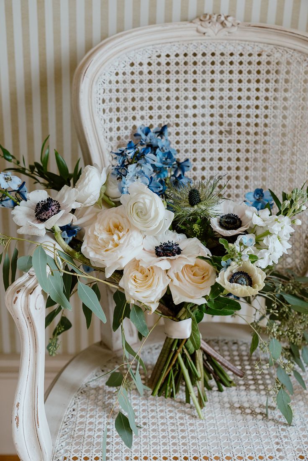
Query: Not the length, the width: how wide is the cream garden rose at (x=111, y=240)?
A) 51 millimeters
B) 92 millimeters
C) 169 millimeters
D) 28 millimeters
Result: B
Query: need width of the white satin ribbon wrap at (x=178, y=328)
A) 26 millimeters
B) 37 millimeters
C) 53 millimeters
Result: B
Query: Give me the width of the green leaf at (x=40, y=267), please.
Result: 17 millimeters.
Query: Guess the length of the carved floral ornament at (x=216, y=24).
A) 79 millimeters
B) 112 millimeters
C) 159 millimeters
Result: A
